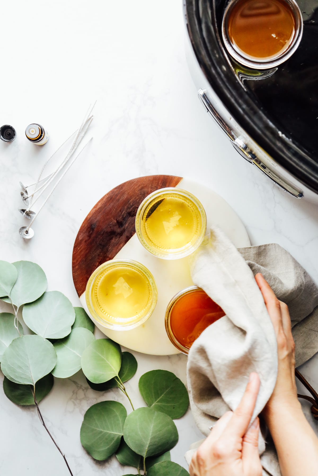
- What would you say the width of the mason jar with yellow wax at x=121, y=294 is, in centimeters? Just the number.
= 8
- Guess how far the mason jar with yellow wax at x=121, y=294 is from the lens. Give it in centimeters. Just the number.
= 59
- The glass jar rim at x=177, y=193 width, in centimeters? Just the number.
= 8
